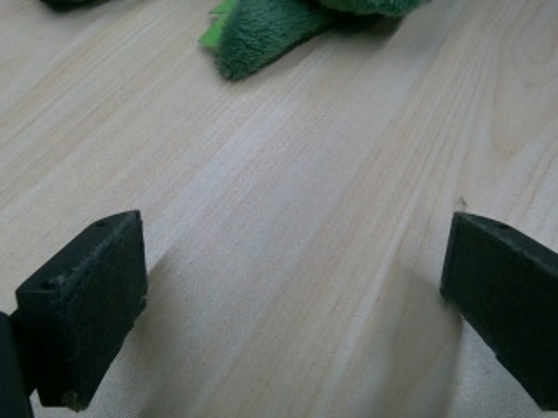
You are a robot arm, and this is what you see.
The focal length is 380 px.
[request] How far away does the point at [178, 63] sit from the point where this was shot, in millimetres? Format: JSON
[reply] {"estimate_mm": 142}
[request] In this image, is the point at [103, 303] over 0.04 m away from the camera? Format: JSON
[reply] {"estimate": true}
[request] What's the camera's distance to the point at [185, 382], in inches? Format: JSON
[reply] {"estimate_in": 3.6}
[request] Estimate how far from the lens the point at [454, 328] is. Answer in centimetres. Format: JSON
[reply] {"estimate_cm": 10.0}
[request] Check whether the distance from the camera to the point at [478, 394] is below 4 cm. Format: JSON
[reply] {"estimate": false}
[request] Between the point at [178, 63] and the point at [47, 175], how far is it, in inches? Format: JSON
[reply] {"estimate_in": 2.5}
